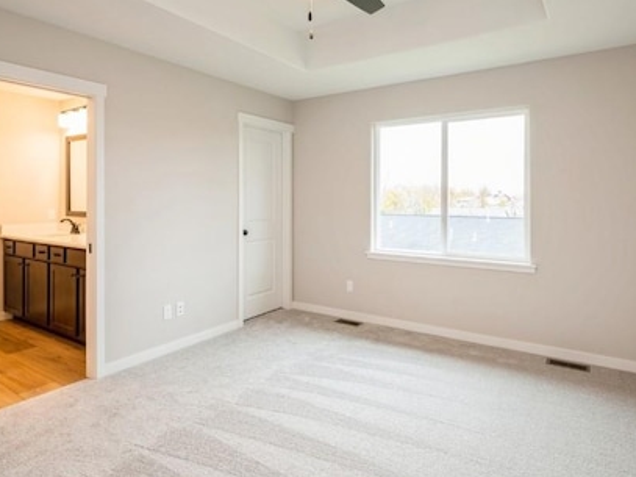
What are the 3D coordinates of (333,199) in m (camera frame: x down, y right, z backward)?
(-0.44, 0.18, -4.69)

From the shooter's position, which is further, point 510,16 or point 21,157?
point 21,157

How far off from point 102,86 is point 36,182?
100 inches

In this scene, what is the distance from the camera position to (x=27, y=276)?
4.37 meters

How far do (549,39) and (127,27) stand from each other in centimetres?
294

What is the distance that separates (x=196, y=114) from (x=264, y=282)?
198 centimetres

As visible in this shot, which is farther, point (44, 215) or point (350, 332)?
point (44, 215)

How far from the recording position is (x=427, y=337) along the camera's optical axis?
13.4 ft

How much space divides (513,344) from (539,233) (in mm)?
978

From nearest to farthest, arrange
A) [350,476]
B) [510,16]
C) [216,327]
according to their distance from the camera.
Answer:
[350,476] → [510,16] → [216,327]

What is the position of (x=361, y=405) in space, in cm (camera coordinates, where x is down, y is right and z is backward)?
(103, 28, -278)

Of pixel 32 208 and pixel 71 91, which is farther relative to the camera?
pixel 32 208

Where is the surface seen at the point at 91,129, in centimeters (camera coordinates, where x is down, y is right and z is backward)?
(-80, -163, -311)

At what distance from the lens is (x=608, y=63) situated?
3134mm

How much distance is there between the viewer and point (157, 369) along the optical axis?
132 inches

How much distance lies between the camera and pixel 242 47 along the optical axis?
3.12 m

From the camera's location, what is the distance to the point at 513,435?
2448 millimetres

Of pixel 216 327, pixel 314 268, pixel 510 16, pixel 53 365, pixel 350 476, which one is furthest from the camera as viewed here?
pixel 314 268

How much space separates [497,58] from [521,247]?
1.61 meters

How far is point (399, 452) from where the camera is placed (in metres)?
2.30

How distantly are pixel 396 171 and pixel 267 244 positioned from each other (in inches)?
64.4

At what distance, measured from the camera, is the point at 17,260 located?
4486mm

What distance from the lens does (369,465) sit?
219 centimetres
